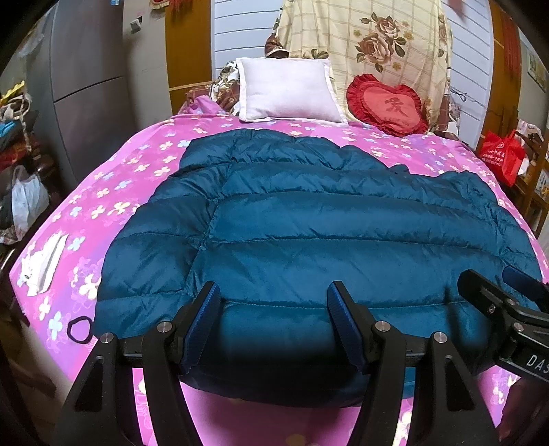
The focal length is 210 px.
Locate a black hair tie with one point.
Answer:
(80, 329)

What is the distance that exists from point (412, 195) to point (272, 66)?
838 millimetres

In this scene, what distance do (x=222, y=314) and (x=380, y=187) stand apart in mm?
175

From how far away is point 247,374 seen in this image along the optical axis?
0.330 ft

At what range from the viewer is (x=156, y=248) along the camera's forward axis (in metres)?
0.146

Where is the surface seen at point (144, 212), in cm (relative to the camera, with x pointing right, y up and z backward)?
(-12.0, 1.7, -16.8)

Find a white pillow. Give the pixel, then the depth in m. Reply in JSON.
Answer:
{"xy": [288, 91], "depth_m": 0.674}

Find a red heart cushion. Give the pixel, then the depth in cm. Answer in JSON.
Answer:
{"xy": [384, 105], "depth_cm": 78.8}

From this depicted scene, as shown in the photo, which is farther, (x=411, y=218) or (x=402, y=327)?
(x=411, y=218)

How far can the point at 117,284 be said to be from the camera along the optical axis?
12.3 centimetres

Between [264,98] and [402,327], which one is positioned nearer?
[402,327]

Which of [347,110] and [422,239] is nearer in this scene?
[422,239]

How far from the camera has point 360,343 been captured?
67 mm

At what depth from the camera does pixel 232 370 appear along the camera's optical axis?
0.102 m

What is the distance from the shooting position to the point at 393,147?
0.560m

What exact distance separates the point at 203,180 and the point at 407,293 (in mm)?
218

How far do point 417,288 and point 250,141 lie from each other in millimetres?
240

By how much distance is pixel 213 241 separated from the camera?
0.180 metres

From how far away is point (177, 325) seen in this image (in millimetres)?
75

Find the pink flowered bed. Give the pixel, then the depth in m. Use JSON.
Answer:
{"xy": [137, 165], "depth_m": 0.447}

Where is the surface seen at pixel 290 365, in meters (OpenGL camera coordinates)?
(0.009, -0.075, -0.100)
